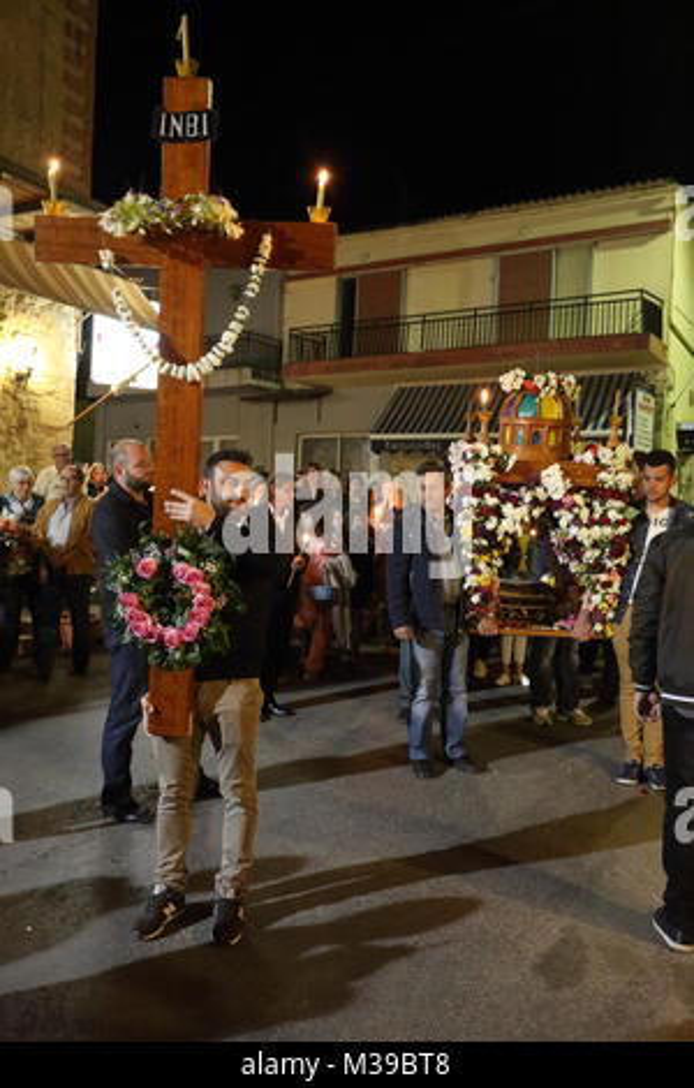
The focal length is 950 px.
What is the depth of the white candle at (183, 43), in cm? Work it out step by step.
Edge pixels: (182, 14), (184, 65)
True size ≈ 24.0 cm
Apparent size = sqrt((184 - 182)^2 + (65 - 14)^2) = 51 px
Distance = focal length * true size / apparent size = 950 * 24.0 / 51 = 447.1 cm
